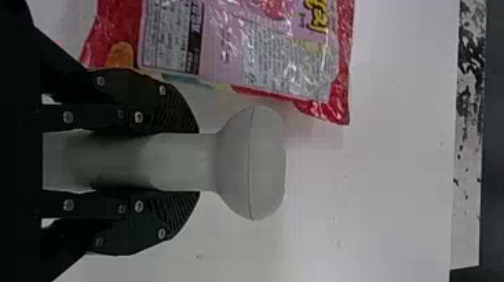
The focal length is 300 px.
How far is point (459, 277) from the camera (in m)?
1.668
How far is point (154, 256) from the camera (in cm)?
26.1
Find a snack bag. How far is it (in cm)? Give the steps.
Location: (260, 44)
Edges: (83, 50), (349, 60)
Apparent size = sqrt((349 - 83)^2 + (60 - 50)^2) = 266 px
Physical size: about 23.5 cm
Depth = focal length * physical size / apparent size = 300 * 23.5 / 266 = 26.5 cm
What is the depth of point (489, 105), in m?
1.836
